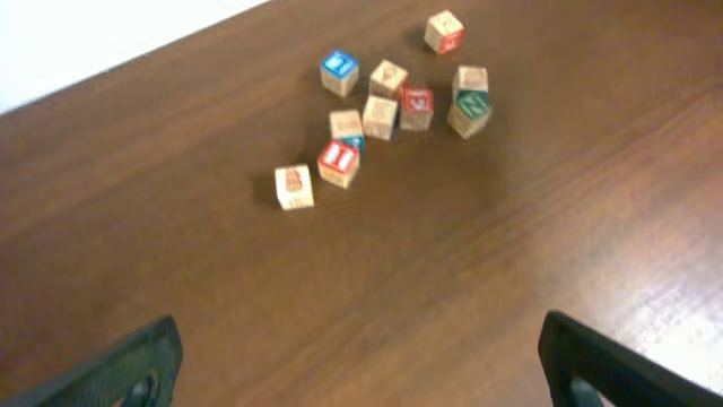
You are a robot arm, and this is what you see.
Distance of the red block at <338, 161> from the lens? Along the camera's viewing axis, the red block at <338, 161> is 34.8 cm out.
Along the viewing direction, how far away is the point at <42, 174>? From the lens, the point at <42, 174> is about 36.9 cm away.
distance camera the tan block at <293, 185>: The image puts the tan block at <293, 185> at a depth of 33.7 cm.
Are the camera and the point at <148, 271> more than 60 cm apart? No.
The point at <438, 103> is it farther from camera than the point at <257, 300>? Yes.
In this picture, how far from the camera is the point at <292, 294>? From the viewpoint of this photo, the point at <292, 294> is 32.9 cm away.
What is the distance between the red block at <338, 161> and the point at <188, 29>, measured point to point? The Euclidean distance from the red block at <338, 161> to the point at <188, 29> measures 27.0 cm.
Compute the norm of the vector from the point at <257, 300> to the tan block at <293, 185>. A string stretched from the point at <257, 300> to the tan block at <293, 185> would measure 10.7 cm.
